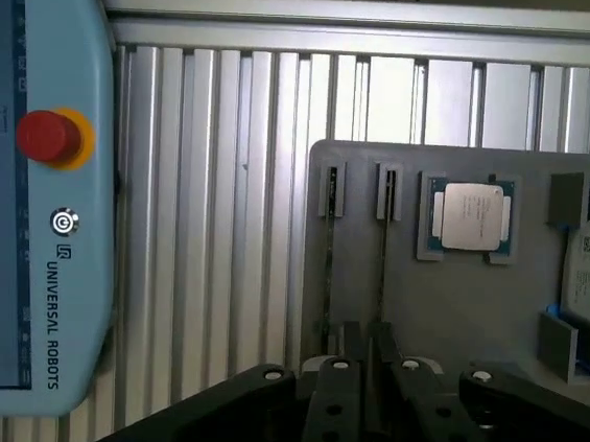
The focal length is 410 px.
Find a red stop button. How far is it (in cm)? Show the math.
Pixel: (47, 136)
Endpoints: (48, 111), (48, 162)
Size in the image = 162 - 111 = 51 px
Real size ≈ 2.8 cm
Depth = focal length × real size / size in the image = 410 × 2.8 / 51 = 22.5 cm
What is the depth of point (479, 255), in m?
0.275
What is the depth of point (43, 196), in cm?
24.4
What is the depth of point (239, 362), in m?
0.288
